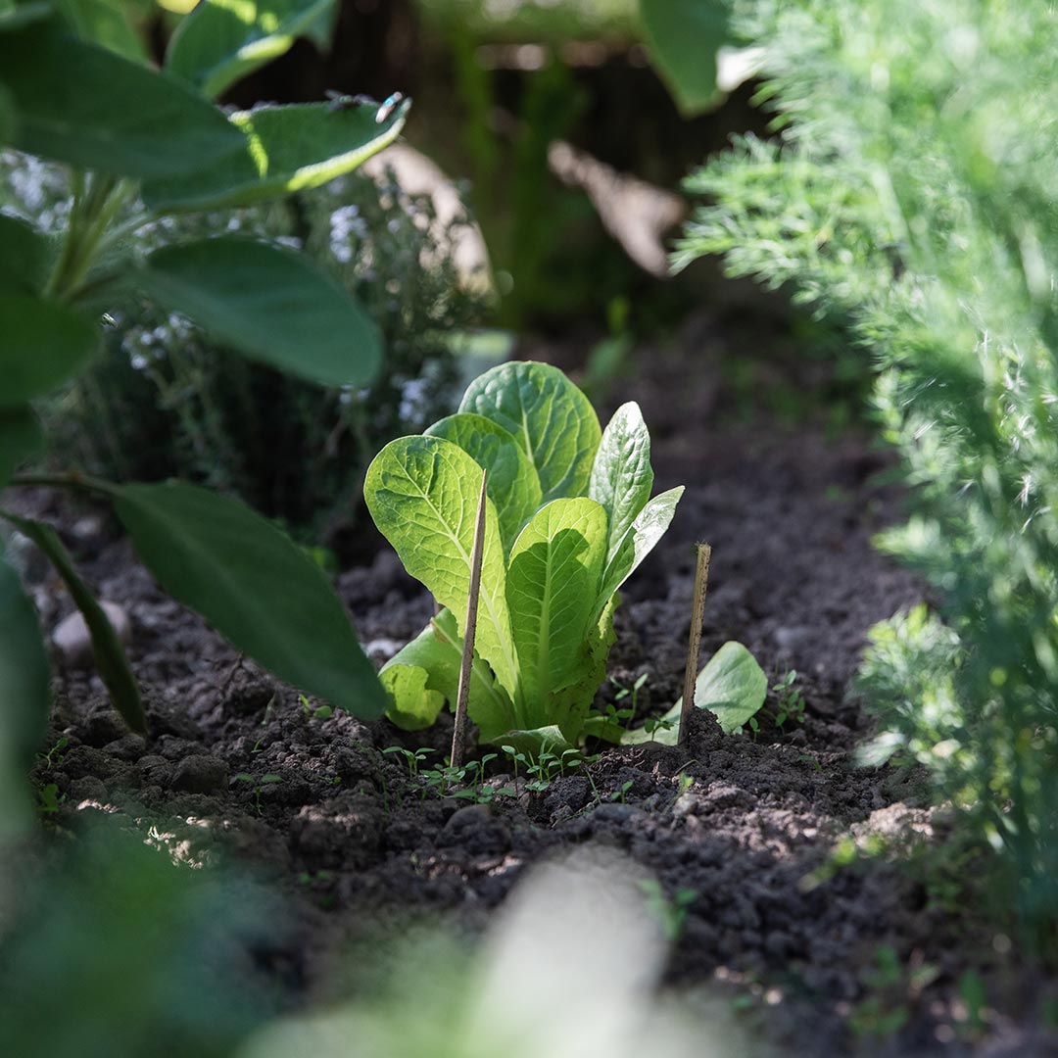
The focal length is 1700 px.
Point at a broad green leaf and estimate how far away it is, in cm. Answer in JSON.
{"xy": [251, 590], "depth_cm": 53.9}
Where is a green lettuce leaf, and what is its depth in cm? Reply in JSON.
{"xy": [445, 537], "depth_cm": 63.3}
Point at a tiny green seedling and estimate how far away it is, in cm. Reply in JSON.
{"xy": [668, 906], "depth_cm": 52.5}
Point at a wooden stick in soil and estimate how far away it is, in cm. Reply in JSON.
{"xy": [468, 633], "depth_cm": 60.7}
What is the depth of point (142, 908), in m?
0.441
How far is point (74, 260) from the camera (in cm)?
56.0
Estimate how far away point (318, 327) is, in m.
0.499
